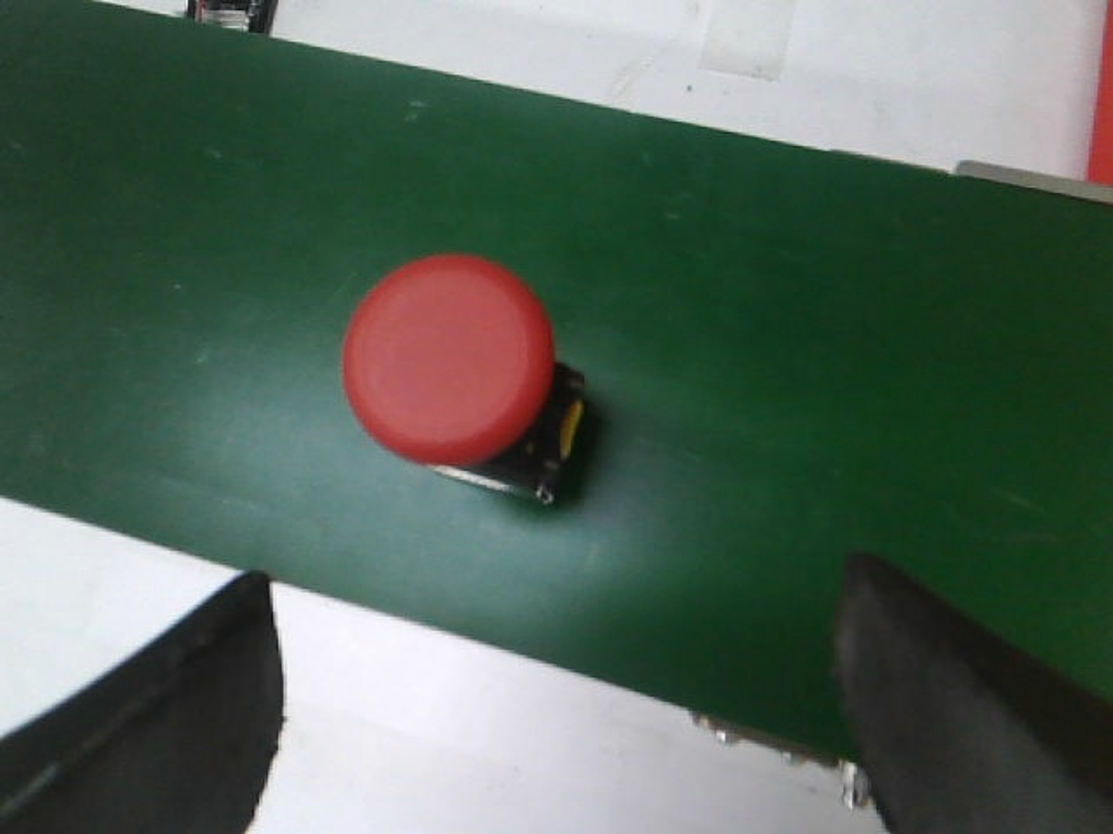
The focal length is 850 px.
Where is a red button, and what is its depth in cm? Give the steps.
Location: (449, 357)
Edge pixels: (343, 360), (553, 360)
Size in the image = 553 - 343 = 210 px
Real size ≈ 3.9 cm
Depth = focal length · real size / size in the image = 850 · 3.9 / 210 = 15.8 cm
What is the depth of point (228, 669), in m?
0.096
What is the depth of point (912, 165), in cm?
23.2
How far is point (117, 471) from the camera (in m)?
0.230
